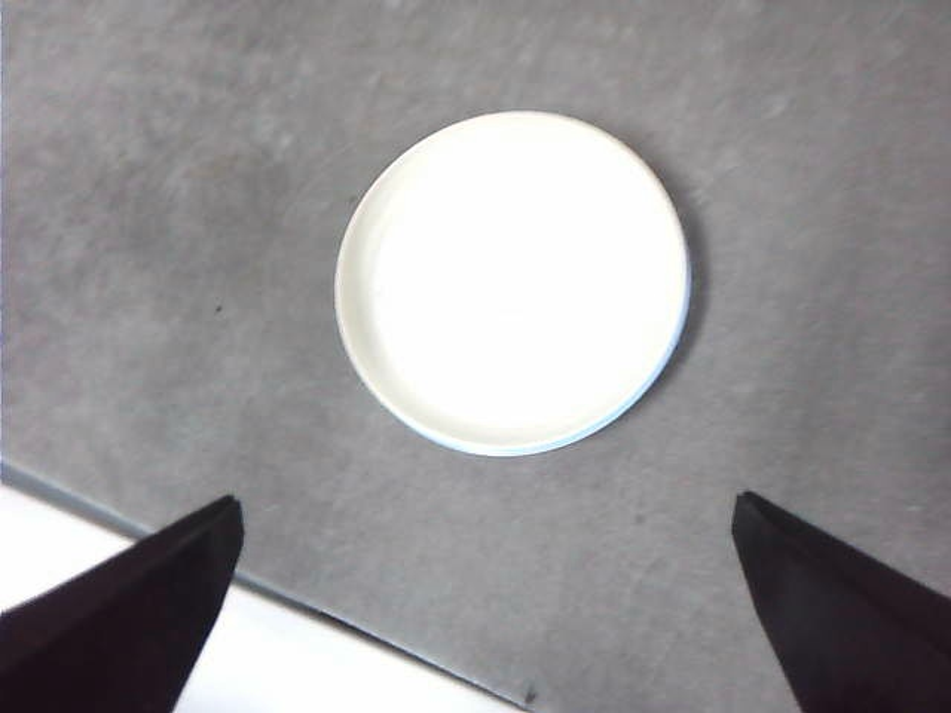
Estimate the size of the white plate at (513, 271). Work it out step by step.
Physical size ≈ 20.3 cm
Edges: (387, 408), (638, 157)
Apparent size = √((638 − 387)² + (408 − 157)²) = 355 px
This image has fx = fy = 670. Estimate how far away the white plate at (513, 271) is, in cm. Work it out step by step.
Depth = focal length × physical size ÷ apparent size = 670 × 20.3 ÷ 355 = 38.3 cm
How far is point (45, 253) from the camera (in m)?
0.526
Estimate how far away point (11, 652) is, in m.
0.074
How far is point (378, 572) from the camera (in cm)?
38.4
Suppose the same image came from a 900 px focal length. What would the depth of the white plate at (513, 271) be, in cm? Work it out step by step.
Depth = focal length × physical size ÷ apparent size = 900 × 20.3 ÷ 355 = 51.5 cm
